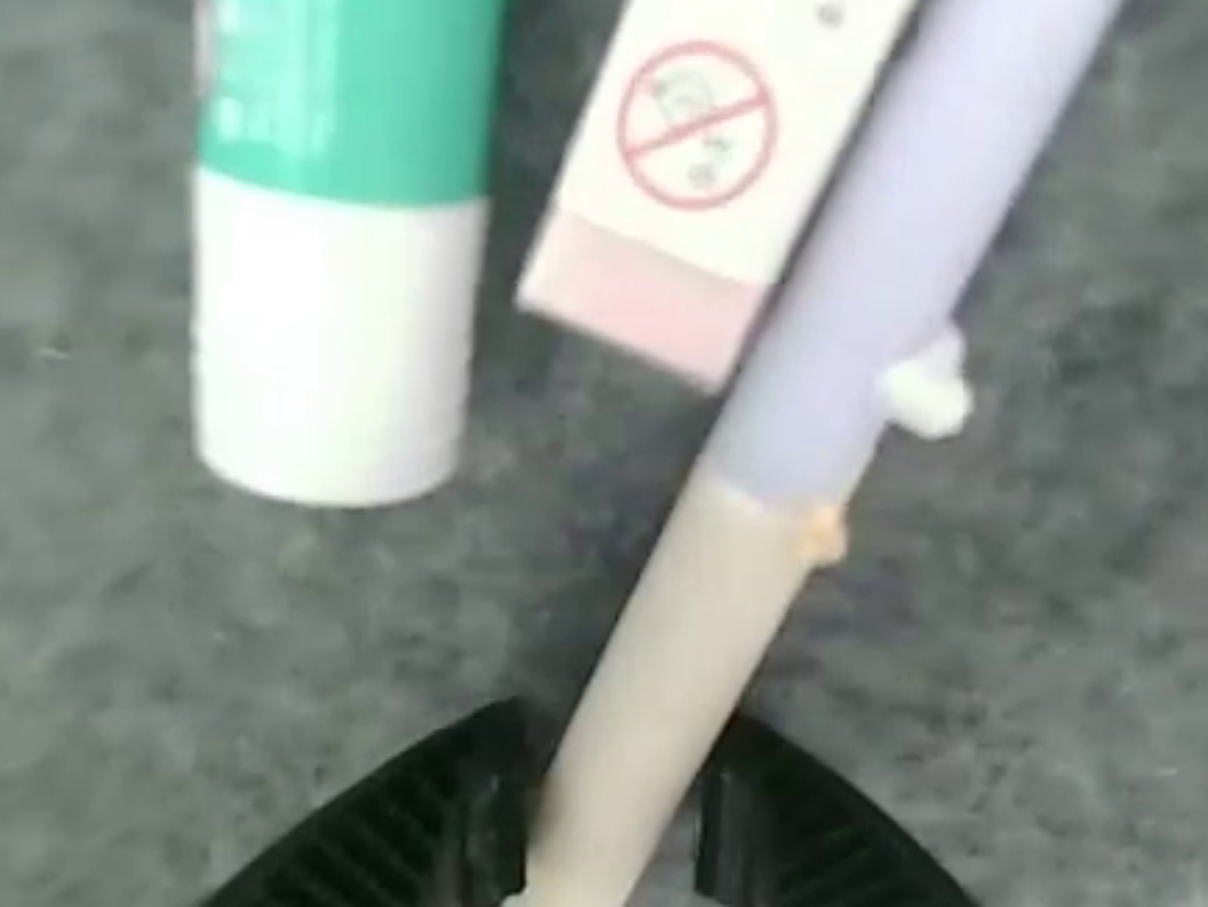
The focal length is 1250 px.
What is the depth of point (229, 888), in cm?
9.8
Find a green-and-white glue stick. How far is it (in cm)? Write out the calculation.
Position in the image: (338, 162)
Opposite edges: (192, 190), (484, 197)
Apparent size = sqrt((484 - 192)^2 + (197 - 190)^2) = 292 px
Physical size: about 2.0 cm
Distance = focal length * physical size / apparent size = 1250 * 2.0 / 292 = 8.6 cm
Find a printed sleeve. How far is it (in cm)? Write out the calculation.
Position in the image: (747, 107)
Opposite edges: (615, 30), (841, 144)
Apparent size = sqrt((841 - 615)^2 + (144 - 30)^2) = 253 px
Physical size: about 1.6 cm
Distance = focal length * physical size / apparent size = 1250 * 1.6 / 253 = 7.9 cm
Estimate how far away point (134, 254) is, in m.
0.10
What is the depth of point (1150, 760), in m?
0.12
